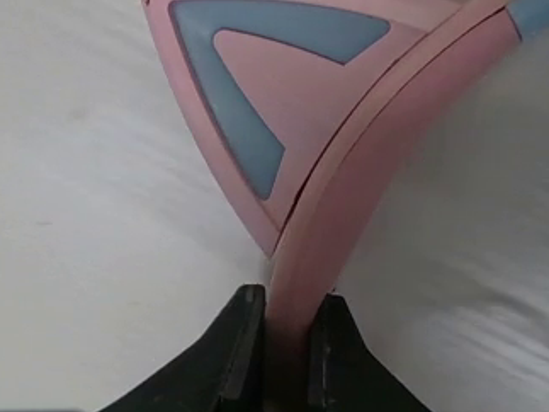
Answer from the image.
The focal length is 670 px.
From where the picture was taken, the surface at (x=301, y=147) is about 110 mm away.
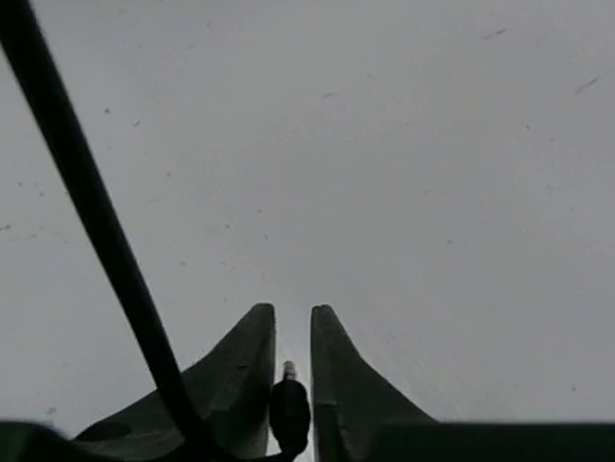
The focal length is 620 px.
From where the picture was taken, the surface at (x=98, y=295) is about 279 mm away.
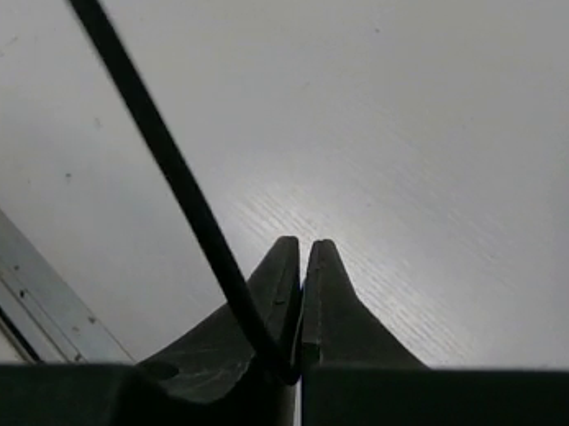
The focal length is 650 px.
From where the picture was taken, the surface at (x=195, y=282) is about 367 mm away.
